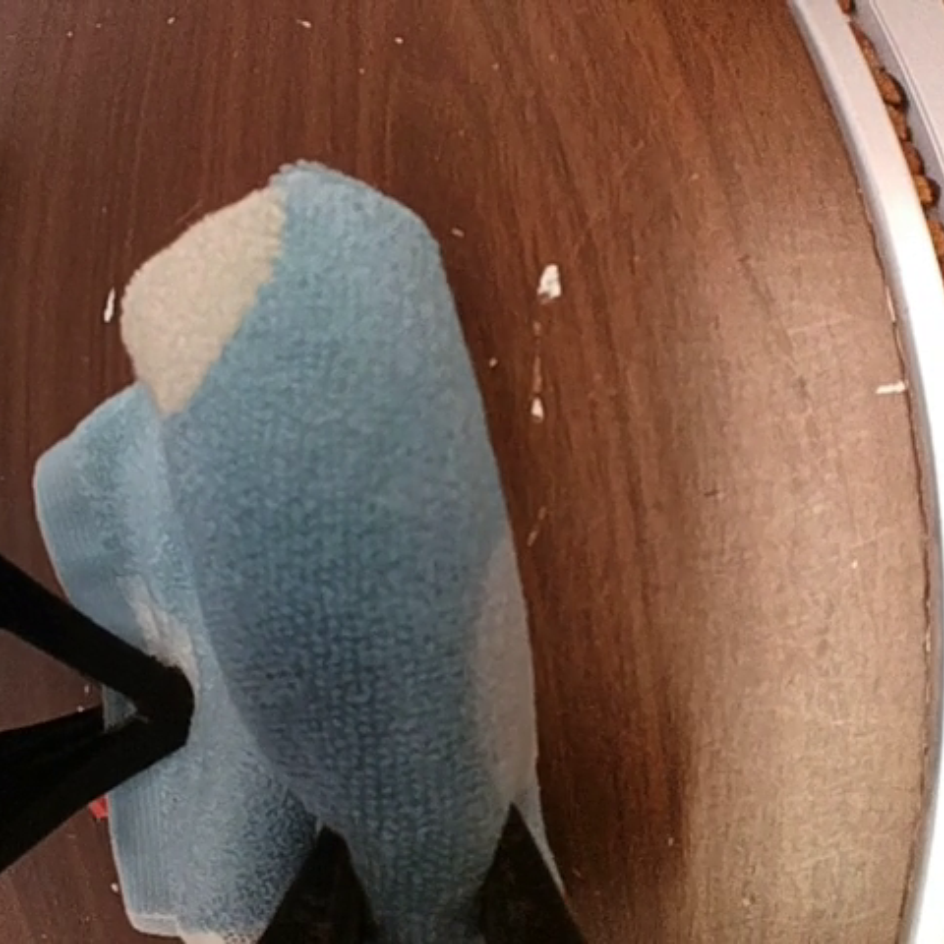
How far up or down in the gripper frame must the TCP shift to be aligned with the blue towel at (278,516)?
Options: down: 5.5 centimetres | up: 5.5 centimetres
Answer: up: 5.5 centimetres
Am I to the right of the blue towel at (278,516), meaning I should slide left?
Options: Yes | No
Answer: Yes
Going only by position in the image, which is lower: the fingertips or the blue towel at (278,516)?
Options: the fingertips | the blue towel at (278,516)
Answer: the fingertips
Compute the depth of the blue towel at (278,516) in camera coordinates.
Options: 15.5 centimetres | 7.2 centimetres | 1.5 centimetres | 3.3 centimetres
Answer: 7.2 centimetres
